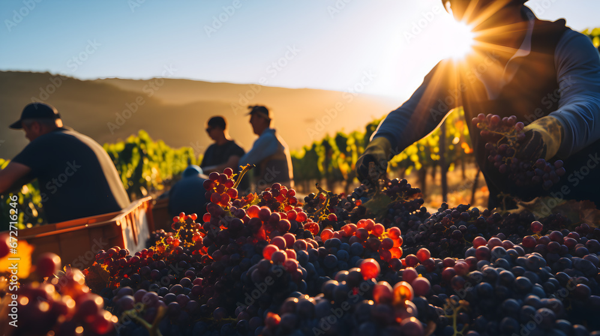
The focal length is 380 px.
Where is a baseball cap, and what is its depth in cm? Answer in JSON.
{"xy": [35, 113], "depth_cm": 191.0}
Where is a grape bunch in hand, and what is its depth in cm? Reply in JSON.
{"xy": [508, 153], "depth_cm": 89.1}
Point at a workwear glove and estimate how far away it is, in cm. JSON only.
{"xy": [375, 156], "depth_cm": 113.9}
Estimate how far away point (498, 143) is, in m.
0.915
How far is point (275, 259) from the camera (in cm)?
62.7
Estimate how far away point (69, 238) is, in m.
1.279
